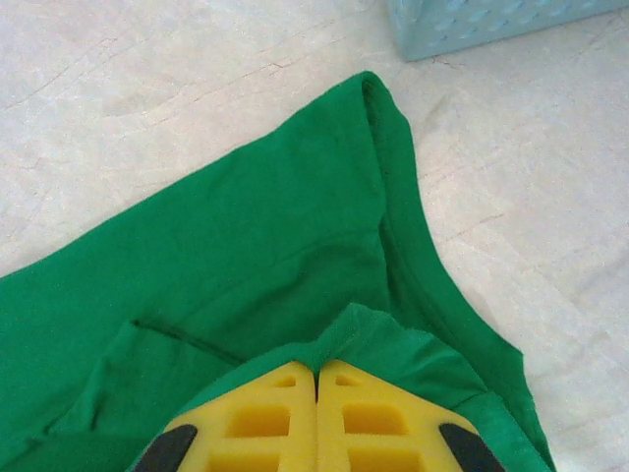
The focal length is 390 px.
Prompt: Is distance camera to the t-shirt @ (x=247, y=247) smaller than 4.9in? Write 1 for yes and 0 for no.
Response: 0

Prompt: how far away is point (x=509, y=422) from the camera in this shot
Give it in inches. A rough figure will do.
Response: Around 7in.

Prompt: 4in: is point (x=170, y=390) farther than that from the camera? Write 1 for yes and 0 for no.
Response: 1

